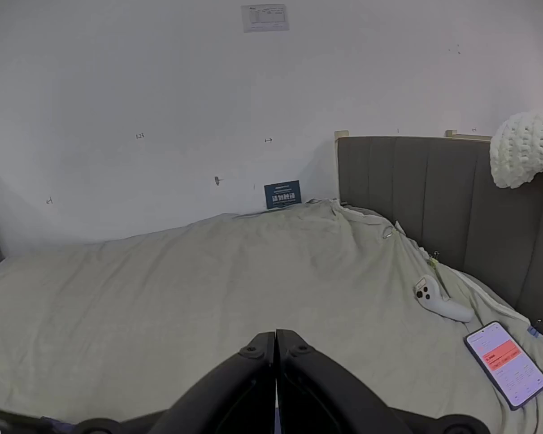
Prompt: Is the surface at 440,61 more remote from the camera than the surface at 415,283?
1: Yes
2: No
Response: 1

